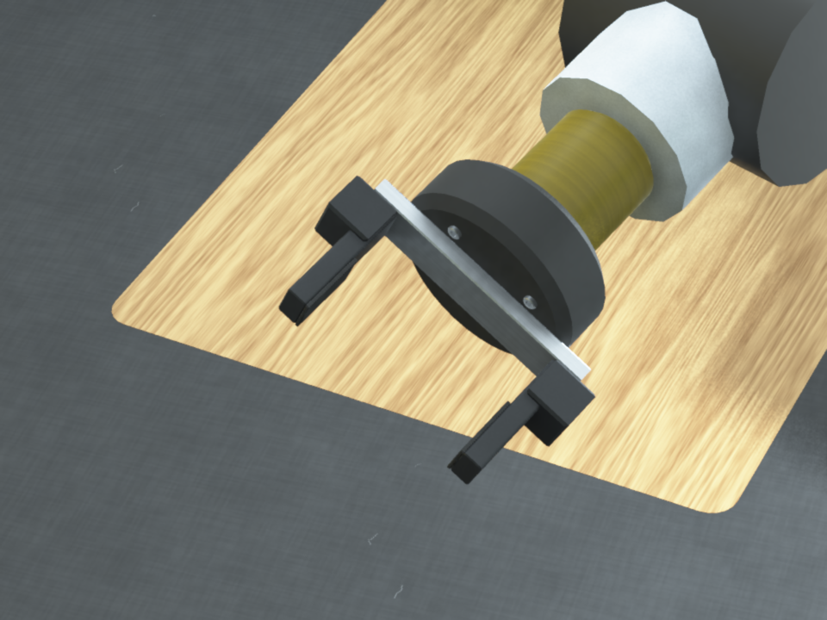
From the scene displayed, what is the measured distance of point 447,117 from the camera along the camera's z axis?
1.58m

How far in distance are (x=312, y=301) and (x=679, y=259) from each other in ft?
2.11

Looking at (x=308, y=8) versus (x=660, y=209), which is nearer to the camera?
(x=660, y=209)

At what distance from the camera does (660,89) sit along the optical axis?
89.5 centimetres

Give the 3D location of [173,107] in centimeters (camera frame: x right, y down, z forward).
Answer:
(-14.5, -12.3, 160.0)

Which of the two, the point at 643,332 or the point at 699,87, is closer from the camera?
the point at 699,87

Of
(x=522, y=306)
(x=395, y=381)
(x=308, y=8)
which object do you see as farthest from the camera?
(x=308, y=8)

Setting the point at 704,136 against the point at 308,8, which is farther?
the point at 308,8

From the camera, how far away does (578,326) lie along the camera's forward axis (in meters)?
0.88

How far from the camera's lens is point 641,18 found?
0.92 meters

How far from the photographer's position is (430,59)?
1.63 metres

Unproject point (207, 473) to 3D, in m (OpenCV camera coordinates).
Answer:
(-0.106, 0.084, 1.356)

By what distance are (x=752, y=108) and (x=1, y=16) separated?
0.87 meters

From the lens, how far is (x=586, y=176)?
88.9 cm

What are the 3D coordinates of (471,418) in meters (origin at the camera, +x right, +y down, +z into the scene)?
(0.030, 0.057, 1.381)

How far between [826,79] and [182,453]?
541mm

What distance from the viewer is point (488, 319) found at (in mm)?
886

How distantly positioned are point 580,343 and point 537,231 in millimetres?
569

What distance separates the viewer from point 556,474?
1.35 m

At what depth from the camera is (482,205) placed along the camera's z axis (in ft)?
2.83

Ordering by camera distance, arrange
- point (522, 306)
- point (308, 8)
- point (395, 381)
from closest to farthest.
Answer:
point (522, 306)
point (395, 381)
point (308, 8)

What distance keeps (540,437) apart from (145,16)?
2.797ft

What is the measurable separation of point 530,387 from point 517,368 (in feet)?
1.79
